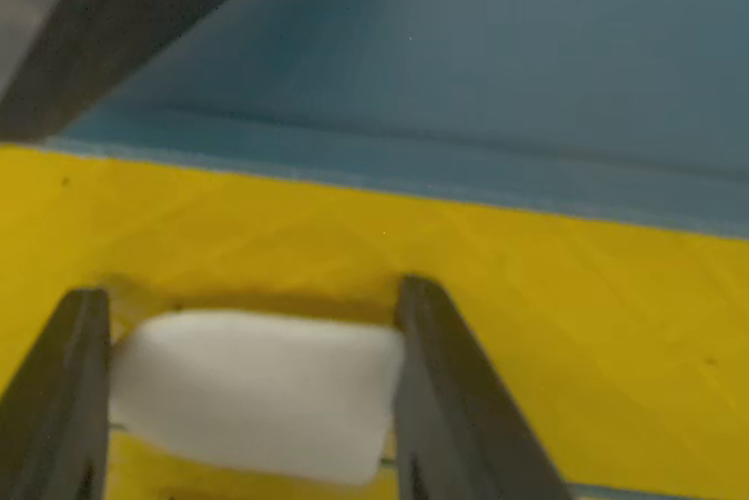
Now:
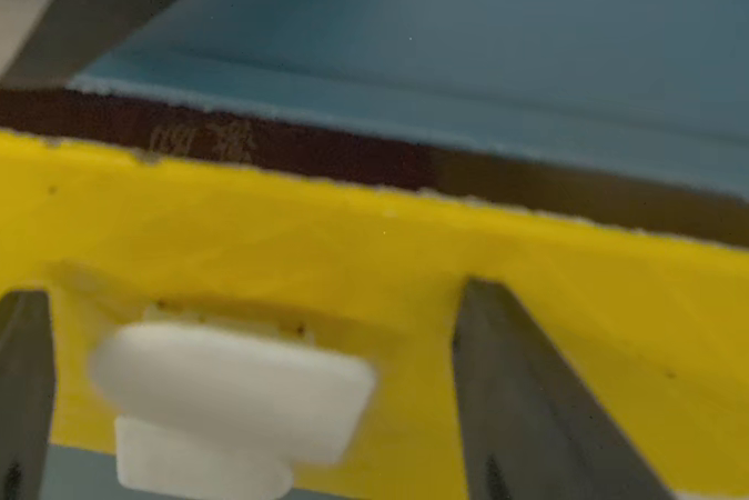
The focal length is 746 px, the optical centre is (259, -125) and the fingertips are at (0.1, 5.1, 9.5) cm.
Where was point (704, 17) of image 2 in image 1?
[743, 48]
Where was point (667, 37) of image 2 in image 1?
[707, 72]
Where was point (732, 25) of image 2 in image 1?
out of view
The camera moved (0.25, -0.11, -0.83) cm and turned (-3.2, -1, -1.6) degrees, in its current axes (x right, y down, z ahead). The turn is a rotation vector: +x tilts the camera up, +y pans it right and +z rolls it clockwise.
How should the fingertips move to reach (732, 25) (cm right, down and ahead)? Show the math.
Match in image 1: out of view, so can't triangulate
Estimated depth ~ 11.1 cm
Right of the camera = (x - centre x) * depth / focal length = (732 - 259) * 11.1 / 746 = 7.0 cm
Down from the camera = (y - centre y) * depth / focal length = (25 - (-125)) * 11.1 / 746 = 2.2 cm
From the fingertips = (right, down, depth) - fingertips = (7.0, 2.2, 11.1) - (0.1, 5.1, 9.5) = (6.9, -2.9, 1.6) cm
Between the fingers? no
